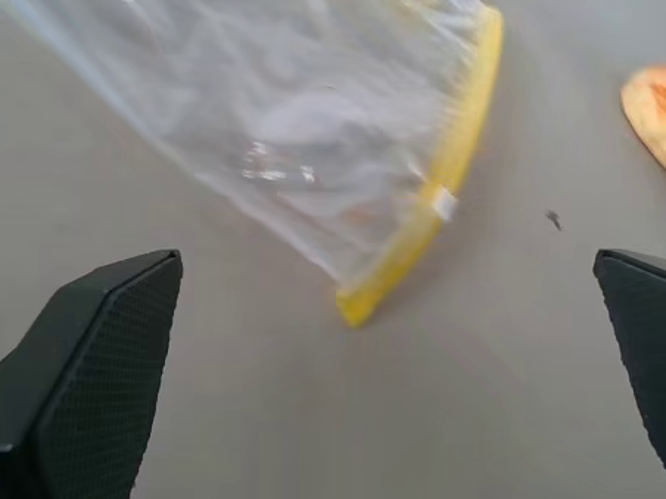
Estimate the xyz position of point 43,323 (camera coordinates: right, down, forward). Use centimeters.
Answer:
(-3.5, 0.9, 7.1)

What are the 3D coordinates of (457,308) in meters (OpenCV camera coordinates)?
(0.035, 0.017, 0.164)

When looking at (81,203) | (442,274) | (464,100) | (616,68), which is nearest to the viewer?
(81,203)

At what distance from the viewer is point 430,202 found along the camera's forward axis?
181 millimetres

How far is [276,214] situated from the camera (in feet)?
0.490

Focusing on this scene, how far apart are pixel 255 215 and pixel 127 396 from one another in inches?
2.94

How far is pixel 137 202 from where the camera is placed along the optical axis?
130 millimetres

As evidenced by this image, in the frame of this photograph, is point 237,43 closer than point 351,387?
No

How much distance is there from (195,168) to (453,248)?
0.080m

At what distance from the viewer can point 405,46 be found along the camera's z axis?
225 mm

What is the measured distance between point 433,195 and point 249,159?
0.202 ft

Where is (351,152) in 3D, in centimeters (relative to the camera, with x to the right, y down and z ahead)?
(0.5, -2.9, 17.5)

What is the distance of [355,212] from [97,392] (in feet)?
0.342

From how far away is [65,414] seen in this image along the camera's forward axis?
0.062 m

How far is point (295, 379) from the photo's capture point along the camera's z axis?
0.416ft

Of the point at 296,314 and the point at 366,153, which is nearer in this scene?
the point at 296,314

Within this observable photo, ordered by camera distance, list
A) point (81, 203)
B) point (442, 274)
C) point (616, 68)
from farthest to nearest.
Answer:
point (616, 68) → point (442, 274) → point (81, 203)

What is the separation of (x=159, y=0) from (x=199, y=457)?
13.1 cm

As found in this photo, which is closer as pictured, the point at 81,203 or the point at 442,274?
the point at 81,203

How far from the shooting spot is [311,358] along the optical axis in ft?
0.436

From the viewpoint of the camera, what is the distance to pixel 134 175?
0.437ft

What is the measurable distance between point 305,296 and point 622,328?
0.235 feet

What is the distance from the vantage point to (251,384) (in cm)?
11.9
